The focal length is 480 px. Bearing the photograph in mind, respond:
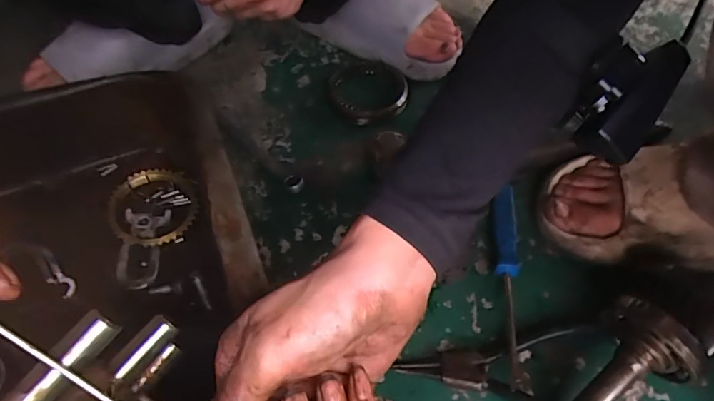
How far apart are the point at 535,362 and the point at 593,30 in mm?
249

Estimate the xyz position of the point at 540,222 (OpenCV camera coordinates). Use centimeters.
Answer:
(16.8, 2.1, 43.6)

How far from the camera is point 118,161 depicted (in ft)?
1.50

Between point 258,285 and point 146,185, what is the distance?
0.21 meters

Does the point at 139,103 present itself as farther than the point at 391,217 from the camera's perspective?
Yes

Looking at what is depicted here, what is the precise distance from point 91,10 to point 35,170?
0.16 metres

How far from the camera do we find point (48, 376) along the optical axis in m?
0.20

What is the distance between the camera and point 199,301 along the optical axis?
0.39 metres

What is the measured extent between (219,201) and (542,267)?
0.28 meters

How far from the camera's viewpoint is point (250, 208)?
0.46 metres

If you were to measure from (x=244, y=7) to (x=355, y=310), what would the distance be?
0.29m

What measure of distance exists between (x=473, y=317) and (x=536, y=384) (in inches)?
2.65

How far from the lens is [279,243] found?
1.443ft

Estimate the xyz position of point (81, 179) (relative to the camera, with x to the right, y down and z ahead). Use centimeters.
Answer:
(-25.9, -2.0, 44.9)

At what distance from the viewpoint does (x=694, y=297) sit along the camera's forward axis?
331mm

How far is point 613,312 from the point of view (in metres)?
0.35

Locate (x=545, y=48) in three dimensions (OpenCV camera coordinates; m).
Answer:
(0.102, -0.082, 0.258)

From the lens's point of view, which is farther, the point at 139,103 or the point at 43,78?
the point at 43,78

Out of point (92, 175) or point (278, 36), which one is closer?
point (92, 175)

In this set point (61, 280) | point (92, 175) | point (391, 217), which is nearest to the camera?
point (391, 217)

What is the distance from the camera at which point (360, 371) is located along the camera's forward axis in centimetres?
22.2

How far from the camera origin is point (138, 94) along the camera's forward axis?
0.42 metres

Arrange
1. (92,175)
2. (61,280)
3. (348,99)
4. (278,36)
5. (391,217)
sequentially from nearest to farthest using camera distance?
1. (391,217)
2. (61,280)
3. (92,175)
4. (348,99)
5. (278,36)
